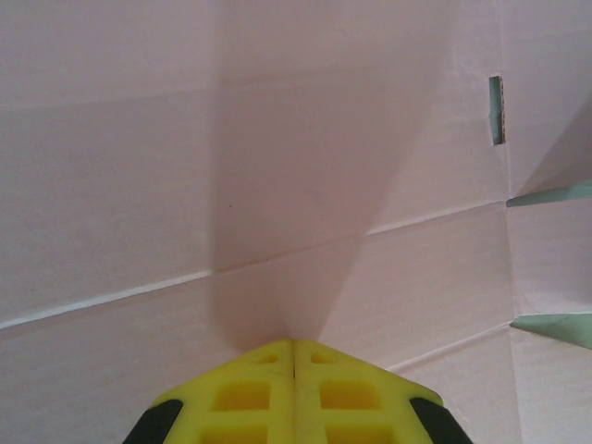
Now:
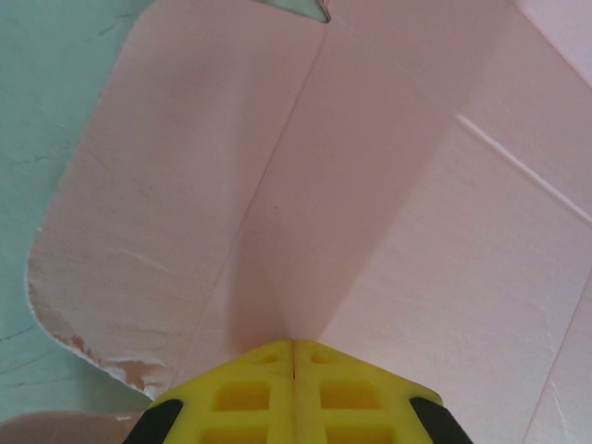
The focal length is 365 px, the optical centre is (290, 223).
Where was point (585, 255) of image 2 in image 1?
[531, 371]
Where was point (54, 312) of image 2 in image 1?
out of view
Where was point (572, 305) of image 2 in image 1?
[526, 430]
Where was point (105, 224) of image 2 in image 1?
out of view
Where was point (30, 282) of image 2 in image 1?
out of view
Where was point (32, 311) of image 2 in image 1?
out of view
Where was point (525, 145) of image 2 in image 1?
[411, 292]
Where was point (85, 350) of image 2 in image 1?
out of view
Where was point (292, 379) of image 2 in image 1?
on the gripper
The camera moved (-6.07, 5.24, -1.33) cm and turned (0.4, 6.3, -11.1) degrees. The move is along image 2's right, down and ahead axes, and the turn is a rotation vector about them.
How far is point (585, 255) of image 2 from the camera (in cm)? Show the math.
In image 1: (531, 371)
Lens distortion: small
Corrected for the turn = (531, 371) rotated by (-0.4, -6.3, 11.1) degrees = (447, 403)
Parallax in y = 403 − 255 = 148 px
Pixels from centre = 403 − 223 = 180 px
Depth = (focal length × move down − pixels from centre × move ahead) / parallax = (365 × 5.24 − 180 × (-1.33)) / 148 = (1912.6 − (-239.4)) / 148 = 2152 / 148 = 14.5 cm
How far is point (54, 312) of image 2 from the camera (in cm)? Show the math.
In image 1: out of view, so can't triangulate
Depth by eye ≈ 7.4 cm
